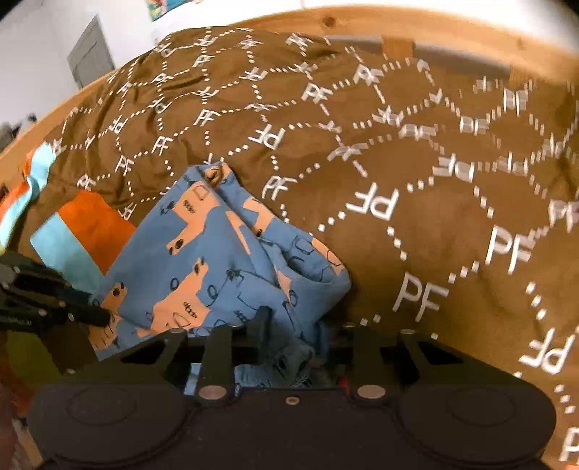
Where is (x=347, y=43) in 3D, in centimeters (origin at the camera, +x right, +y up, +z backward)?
(8.4, 31.7, -32.4)

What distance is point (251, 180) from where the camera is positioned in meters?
0.270

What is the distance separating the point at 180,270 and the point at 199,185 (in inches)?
2.84

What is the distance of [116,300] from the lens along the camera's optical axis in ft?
0.650

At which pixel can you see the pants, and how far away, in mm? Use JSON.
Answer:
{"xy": [216, 261], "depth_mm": 182}

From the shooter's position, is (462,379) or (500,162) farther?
(500,162)

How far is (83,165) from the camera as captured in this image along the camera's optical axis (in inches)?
11.93

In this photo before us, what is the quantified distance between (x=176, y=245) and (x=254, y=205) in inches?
2.91

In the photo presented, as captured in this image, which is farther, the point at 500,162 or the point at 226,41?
the point at 226,41

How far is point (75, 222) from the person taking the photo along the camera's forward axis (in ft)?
0.933

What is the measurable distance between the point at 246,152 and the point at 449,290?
234mm

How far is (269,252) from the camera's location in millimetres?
182

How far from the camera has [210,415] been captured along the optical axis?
0.047 metres

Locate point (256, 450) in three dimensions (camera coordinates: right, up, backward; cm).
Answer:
(-0.7, -3.6, -3.8)

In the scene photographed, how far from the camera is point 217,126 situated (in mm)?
293

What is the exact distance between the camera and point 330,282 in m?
0.163

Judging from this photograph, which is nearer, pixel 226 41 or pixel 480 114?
pixel 480 114

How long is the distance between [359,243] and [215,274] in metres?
0.099
